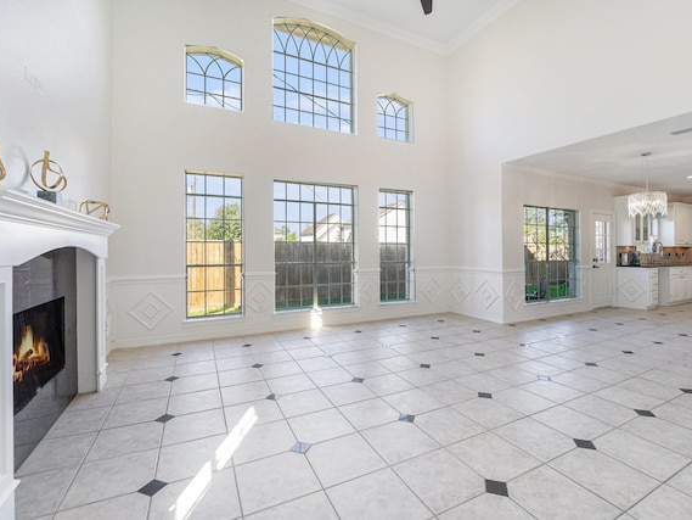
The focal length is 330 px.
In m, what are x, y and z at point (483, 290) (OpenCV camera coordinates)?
(2.74, 0.60, 6.37)

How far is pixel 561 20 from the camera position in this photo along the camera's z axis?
492 cm

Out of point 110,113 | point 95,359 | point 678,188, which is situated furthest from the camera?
point 678,188

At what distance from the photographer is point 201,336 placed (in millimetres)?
5201

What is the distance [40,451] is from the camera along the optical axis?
7.75ft

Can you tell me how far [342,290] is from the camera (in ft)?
20.8

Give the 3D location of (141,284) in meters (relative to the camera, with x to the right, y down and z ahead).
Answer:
(-2.93, 0.35, 4.88)

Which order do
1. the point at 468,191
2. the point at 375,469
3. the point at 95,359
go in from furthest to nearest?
the point at 468,191
the point at 95,359
the point at 375,469

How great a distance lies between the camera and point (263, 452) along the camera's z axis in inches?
89.4

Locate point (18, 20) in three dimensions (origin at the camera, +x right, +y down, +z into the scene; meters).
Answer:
(-2.13, -1.57, 2.26)

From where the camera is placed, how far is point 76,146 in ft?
11.0

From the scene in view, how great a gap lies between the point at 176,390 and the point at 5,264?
7.02 ft

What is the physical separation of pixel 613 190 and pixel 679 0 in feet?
16.4

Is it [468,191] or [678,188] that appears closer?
[468,191]

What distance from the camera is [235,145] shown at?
5382 millimetres

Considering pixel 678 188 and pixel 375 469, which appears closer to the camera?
pixel 375 469

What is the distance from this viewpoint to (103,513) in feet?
5.83

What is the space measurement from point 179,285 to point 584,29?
23.3ft

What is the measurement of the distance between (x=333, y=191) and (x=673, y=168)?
6601 mm

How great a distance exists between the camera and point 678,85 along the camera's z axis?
12.1 ft

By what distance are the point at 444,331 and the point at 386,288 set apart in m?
1.64

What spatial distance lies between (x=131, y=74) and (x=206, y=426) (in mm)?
4884
